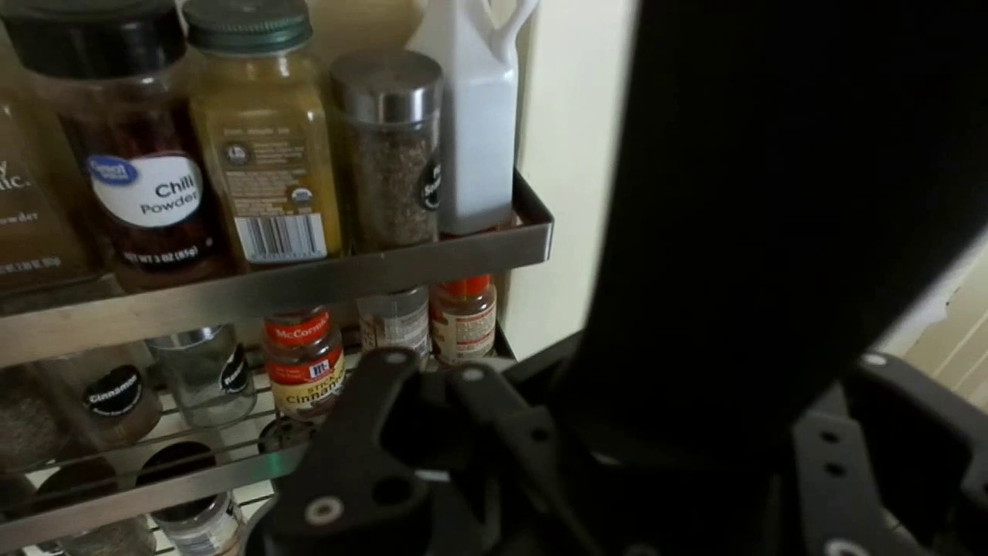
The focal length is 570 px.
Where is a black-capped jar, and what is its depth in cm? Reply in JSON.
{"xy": [147, 177], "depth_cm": 20.7}
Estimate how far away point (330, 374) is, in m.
0.330
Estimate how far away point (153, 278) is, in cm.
23.4
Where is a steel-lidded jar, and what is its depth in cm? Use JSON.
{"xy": [385, 170], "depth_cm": 23.2}
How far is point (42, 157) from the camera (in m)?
0.211
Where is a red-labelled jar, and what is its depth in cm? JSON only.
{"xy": [305, 371], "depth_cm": 31.7}
